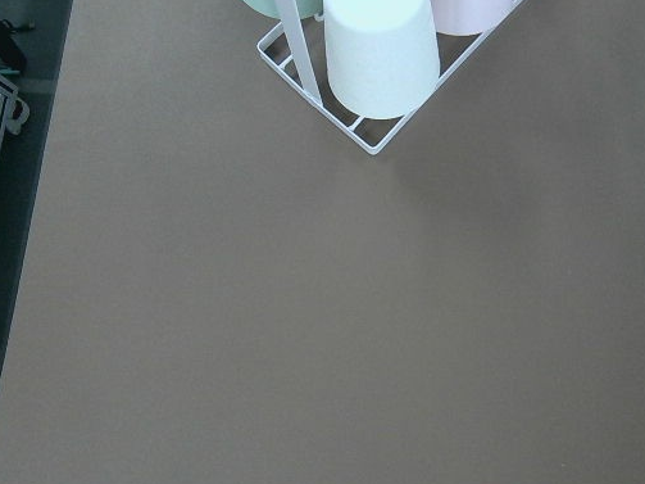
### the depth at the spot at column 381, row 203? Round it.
The depth is 46 cm.

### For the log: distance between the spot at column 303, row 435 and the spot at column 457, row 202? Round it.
My estimate is 21 cm.

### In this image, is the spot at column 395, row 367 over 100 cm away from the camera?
no

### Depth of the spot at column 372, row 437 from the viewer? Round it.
43 cm from the camera.

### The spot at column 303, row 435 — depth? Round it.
It's about 44 cm away.

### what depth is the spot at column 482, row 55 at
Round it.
47 cm.

